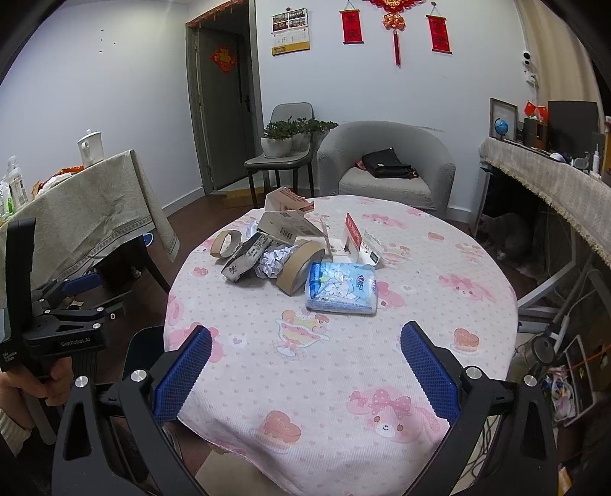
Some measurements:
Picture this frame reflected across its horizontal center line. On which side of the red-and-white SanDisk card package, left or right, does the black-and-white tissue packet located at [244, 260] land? left
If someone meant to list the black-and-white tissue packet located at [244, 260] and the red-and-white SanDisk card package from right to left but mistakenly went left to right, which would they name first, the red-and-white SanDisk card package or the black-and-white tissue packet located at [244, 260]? the black-and-white tissue packet
